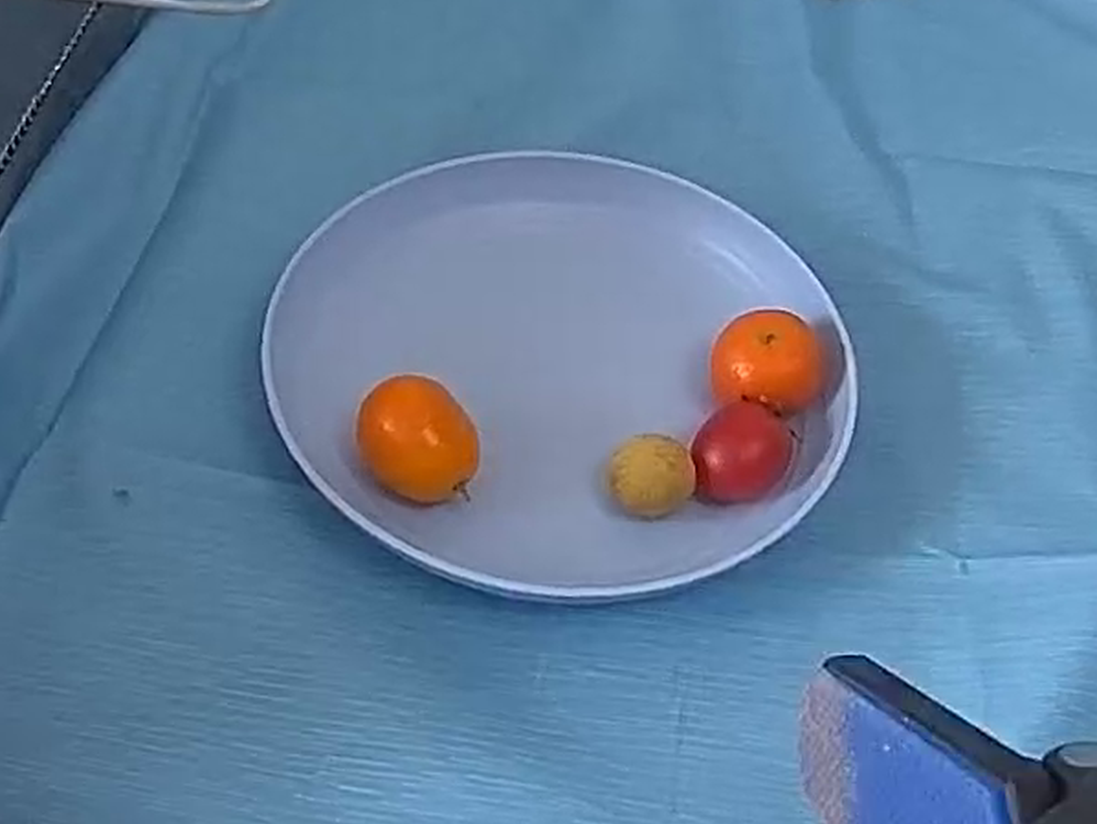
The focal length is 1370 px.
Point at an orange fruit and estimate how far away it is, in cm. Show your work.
Pixel: (419, 446)
Opposite edges: (368, 392), (463, 487)
Size in the image = sqrt((463 - 368)^2 + (487 - 392)^2) = 134 px
Real size: about 4.1 cm
Distance = focal length * real size / size in the image = 1370 * 4.1 / 134 = 41.9 cm
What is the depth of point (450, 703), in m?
0.38
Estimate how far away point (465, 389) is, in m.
0.46
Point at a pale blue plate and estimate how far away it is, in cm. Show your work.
Pixel: (562, 290)
Opposite edges: (263, 378), (853, 378)
Size in the image = 853 - 263 = 590 px
Real size: about 19.9 cm
Distance = focal length * real size / size in the image = 1370 * 19.9 / 590 = 46.2 cm
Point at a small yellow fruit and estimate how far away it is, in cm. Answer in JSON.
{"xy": [653, 472], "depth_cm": 41.4}
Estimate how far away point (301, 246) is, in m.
0.48
